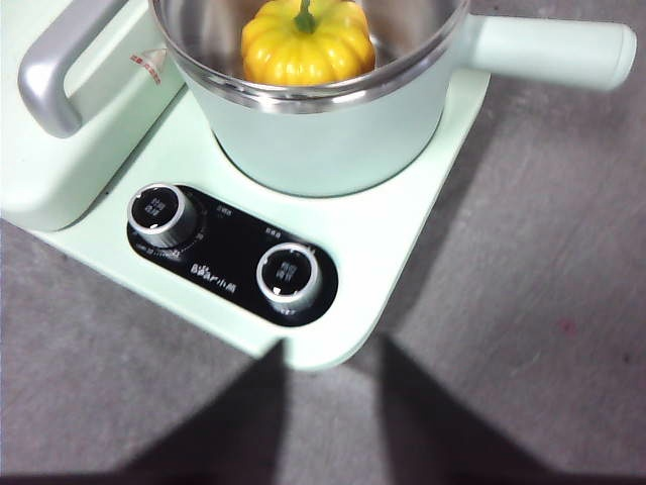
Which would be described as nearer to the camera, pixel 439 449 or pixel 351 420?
pixel 439 449

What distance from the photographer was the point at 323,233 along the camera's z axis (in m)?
0.27

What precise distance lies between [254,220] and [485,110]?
0.21 meters

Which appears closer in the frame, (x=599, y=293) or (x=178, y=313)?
(x=178, y=313)

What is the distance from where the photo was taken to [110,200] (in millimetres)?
284

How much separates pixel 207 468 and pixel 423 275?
0.25 meters

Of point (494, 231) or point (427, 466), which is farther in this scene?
point (494, 231)

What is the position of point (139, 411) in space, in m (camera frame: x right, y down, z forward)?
(-0.121, 0.108, 0.289)

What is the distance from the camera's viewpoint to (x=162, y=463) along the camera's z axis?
2.73 inches

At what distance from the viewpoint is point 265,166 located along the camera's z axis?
255mm

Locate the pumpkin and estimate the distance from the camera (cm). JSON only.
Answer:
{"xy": [302, 45], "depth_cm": 25.5}

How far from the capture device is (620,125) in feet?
1.12

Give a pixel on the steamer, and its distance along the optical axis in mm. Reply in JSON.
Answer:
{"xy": [323, 140], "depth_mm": 221}

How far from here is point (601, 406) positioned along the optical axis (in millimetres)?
268

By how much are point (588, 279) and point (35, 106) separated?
34.4 centimetres

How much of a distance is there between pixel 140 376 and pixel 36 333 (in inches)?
3.31

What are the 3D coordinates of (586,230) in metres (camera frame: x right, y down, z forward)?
(0.174, -0.007, 0.311)

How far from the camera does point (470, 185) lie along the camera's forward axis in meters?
0.33

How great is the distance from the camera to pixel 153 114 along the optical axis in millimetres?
296
